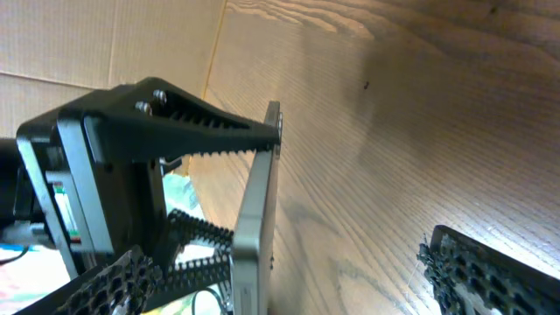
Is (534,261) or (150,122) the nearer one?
(150,122)

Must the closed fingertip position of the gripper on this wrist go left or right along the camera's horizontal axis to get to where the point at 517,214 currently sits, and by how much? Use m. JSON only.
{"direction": "right", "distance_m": 0.139}

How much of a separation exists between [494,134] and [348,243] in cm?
15.2

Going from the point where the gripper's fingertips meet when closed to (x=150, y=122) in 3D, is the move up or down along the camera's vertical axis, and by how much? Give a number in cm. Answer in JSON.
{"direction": "up", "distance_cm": 4.8}

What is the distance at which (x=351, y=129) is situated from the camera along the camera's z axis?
0.923 ft

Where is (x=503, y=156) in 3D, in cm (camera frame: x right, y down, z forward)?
(13.7, 0.0, 17.0)

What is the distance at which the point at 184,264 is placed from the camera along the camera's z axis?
0.18 m

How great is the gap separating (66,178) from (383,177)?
220mm

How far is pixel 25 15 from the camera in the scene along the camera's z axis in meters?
0.53

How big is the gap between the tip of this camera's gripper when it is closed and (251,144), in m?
0.05

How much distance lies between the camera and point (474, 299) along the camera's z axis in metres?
0.07

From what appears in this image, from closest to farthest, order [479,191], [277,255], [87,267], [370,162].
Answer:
[87,267]
[479,191]
[370,162]
[277,255]

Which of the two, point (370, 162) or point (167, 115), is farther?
point (370, 162)

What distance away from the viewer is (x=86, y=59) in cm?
60.2

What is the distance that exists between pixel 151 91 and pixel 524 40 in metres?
0.21

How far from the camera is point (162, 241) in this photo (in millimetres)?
179

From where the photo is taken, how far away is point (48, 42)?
1.850 feet

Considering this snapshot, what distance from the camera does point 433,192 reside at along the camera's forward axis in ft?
0.67

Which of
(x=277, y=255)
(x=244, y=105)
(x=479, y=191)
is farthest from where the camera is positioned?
(x=244, y=105)

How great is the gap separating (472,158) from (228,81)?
49.3cm

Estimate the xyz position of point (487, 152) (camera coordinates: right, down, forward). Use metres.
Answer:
(0.133, -0.002, 0.177)

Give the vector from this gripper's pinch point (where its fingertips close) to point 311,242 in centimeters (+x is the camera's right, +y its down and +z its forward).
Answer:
(3.9, 6.2, 22.3)

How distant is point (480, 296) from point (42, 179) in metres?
0.15

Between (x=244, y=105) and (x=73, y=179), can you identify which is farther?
(x=244, y=105)

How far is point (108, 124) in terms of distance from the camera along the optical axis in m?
0.10

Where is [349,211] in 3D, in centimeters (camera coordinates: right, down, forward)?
(7.0, 5.3, 27.3)

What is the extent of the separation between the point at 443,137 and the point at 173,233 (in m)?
0.20
